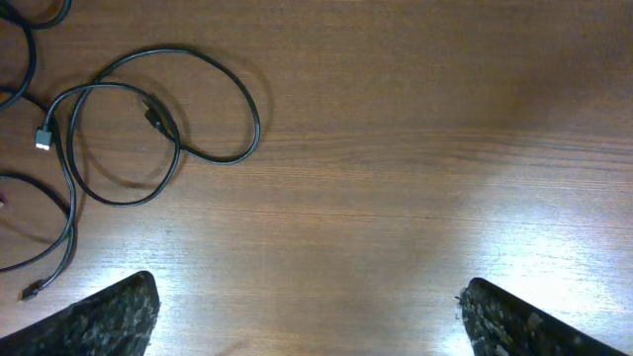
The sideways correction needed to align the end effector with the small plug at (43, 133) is 0.309 m left.
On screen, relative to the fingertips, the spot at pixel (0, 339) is lower.
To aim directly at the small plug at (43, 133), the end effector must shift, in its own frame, down.
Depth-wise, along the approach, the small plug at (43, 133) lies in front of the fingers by 0.273 m.
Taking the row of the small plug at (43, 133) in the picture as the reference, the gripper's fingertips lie below it.
